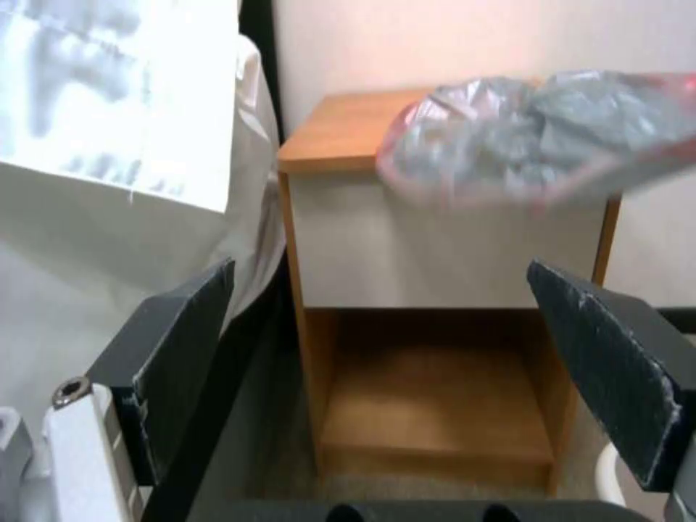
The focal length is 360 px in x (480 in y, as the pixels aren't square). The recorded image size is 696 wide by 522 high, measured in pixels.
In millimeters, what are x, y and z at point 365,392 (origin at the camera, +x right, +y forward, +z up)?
(30, 660, -185)

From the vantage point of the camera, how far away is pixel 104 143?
0.155m

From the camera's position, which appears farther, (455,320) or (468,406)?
(455,320)

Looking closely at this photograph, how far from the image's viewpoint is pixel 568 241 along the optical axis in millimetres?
408

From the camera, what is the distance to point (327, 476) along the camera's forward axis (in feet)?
2.048

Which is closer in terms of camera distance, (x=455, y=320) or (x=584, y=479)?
(x=584, y=479)

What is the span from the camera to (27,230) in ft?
0.559

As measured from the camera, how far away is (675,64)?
0.613m

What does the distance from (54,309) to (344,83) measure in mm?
611

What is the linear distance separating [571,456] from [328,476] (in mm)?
432

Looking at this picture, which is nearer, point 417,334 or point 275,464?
point 275,464

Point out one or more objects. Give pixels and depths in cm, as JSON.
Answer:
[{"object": "low wooden table", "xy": [341, 134], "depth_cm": 46.0}]

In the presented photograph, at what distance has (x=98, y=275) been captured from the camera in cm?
20.5

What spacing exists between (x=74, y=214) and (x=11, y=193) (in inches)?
1.02

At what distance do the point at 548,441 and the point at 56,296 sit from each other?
0.640m

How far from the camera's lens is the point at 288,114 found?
743 mm

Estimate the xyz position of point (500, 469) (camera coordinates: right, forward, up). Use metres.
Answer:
(0.246, 0.572, -0.256)

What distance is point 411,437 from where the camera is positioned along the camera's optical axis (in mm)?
589
